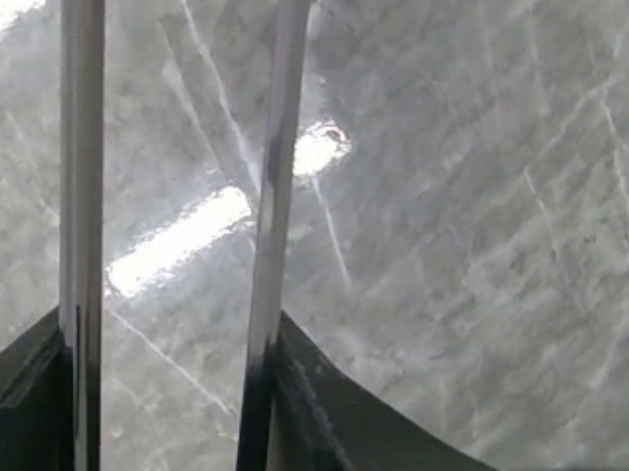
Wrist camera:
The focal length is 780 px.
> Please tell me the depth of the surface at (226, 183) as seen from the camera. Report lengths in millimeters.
278 millimeters.
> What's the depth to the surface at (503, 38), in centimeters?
26.9 centimeters.
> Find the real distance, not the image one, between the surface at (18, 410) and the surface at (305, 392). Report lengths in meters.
0.036 meters.
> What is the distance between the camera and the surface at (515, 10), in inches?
10.5 inches.
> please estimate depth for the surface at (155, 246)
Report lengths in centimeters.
28.4 centimeters.
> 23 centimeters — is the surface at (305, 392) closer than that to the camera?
Yes.
